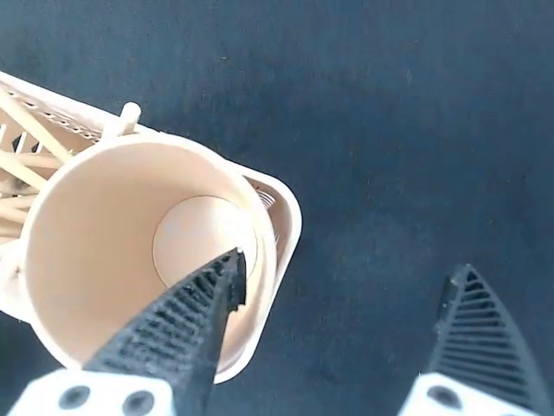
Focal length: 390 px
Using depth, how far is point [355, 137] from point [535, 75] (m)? approximately 0.152 m
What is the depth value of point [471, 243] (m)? approximately 0.301 m
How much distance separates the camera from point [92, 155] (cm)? approximately 12.4 cm
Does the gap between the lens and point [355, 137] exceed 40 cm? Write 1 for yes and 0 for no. 0
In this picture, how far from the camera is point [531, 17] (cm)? approximately 31.2 cm
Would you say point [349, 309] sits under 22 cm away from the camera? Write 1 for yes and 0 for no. 0
